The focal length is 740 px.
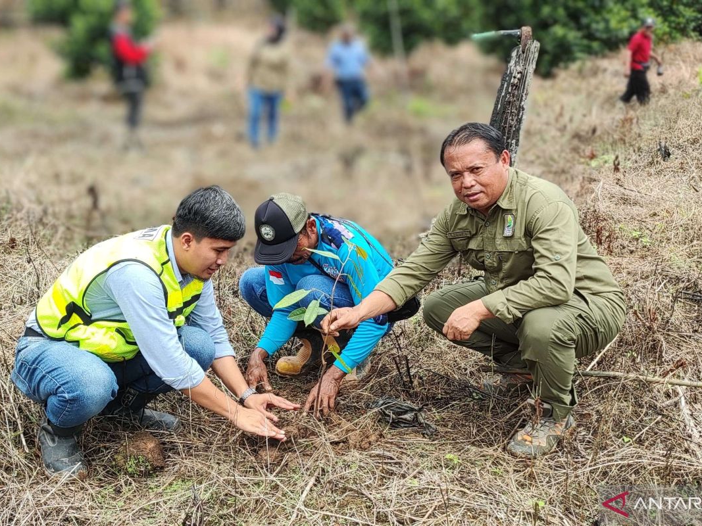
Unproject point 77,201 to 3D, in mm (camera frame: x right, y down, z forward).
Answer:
(-2689, -606, 7288)

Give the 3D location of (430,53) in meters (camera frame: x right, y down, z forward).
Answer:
(1.74, -4.59, 16.28)

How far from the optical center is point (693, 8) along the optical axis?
544 cm

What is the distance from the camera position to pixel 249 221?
27.0 ft

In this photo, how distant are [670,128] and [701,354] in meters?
1.95

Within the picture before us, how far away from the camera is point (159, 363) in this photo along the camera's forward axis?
9.51 feet

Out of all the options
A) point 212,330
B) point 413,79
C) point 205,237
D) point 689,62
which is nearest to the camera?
point 205,237

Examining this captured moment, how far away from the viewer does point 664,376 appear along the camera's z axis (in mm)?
3396

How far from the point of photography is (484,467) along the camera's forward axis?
3083 millimetres

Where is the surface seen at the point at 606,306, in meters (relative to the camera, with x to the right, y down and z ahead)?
(1.08, 0.18, 3.14)

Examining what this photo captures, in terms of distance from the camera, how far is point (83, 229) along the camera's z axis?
20.3 feet

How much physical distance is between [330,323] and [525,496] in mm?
1056

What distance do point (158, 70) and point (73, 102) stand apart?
1.97 metres

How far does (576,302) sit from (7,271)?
123 inches

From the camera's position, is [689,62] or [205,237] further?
[689,62]

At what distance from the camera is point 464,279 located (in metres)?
4.37

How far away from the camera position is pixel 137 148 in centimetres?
1112

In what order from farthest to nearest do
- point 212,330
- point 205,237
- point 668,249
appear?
point 668,249
point 212,330
point 205,237

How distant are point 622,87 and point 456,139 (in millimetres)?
3381

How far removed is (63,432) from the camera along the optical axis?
9.83 ft

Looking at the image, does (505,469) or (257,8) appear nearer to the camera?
(505,469)

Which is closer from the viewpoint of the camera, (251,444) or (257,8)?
(251,444)

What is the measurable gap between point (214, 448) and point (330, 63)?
9.99 meters
